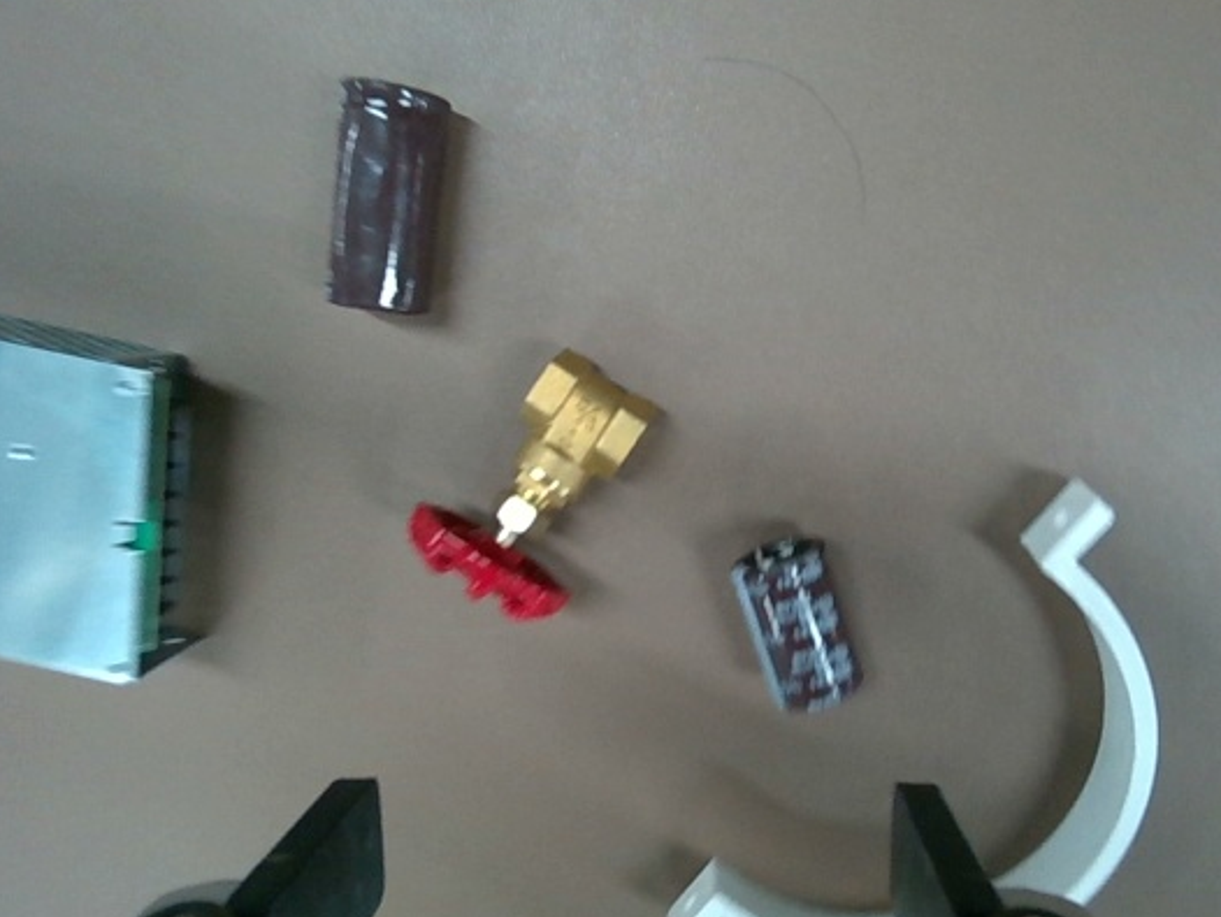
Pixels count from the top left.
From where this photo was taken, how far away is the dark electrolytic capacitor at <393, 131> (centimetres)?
24.6 centimetres
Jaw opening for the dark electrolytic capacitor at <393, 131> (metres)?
0.028 metres
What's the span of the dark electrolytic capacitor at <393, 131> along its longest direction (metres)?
0.061 metres
